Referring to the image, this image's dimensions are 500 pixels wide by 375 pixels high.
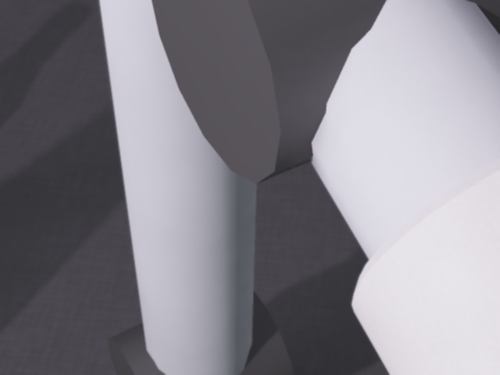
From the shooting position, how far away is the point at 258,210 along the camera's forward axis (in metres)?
0.758

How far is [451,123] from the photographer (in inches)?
7.92

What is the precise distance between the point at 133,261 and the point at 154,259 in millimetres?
326

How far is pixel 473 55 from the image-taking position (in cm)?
20.9

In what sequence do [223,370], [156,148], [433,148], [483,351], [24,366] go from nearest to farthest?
1. [483,351]
2. [433,148]
3. [156,148]
4. [223,370]
5. [24,366]

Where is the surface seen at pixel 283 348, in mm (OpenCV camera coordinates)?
(17, 83, 499)

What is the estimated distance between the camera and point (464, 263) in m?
0.183

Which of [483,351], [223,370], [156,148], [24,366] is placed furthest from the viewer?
[24,366]

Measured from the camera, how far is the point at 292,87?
0.210 metres

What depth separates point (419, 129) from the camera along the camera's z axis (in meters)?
0.203

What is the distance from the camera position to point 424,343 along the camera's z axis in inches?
7.46

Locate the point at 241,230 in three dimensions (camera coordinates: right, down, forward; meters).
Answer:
(-0.003, 0.018, 0.397)

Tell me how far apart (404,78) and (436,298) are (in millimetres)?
50

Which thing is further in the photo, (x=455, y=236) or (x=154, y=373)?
(x=154, y=373)

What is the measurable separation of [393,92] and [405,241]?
0.035 meters

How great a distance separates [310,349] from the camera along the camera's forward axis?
663mm

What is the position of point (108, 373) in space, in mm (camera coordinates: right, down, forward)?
(-96, 126, 656)

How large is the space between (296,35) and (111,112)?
654 mm

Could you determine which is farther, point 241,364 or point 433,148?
point 241,364

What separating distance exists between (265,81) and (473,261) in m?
0.061

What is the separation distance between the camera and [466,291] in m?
0.182

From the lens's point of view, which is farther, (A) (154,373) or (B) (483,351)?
(A) (154,373)

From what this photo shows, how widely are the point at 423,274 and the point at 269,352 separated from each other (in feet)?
1.037
